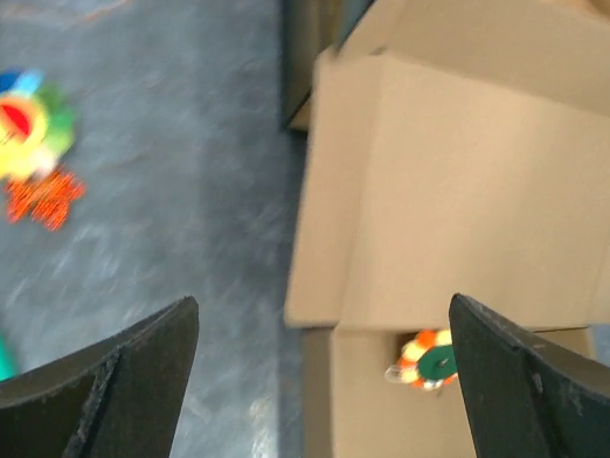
<question>What's the camera's distance to pixel 519,254?</question>
<answer>About 0.345 m</answer>
<question>How far from pixel 233,445 is pixel 519,254?</question>
<answer>About 0.258 m</answer>
<question>What is the distance between the camera and pixel 64,137?</question>
<answer>About 0.316 m</answer>
<question>Pixel 539,418 nearer to the lens than pixel 233,445?</question>
<answer>Yes</answer>
<question>Depth of pixel 525,230 from the viewer?</question>
<answer>About 0.341 m</answer>
<question>How far away does pixel 186,105 sit from the point where this was shot?</question>
<answer>About 0.377 m</answer>
<question>I'd like to know the distance between pixel 539,418 and pixel 525,230.</question>
<answer>About 0.289 m</answer>
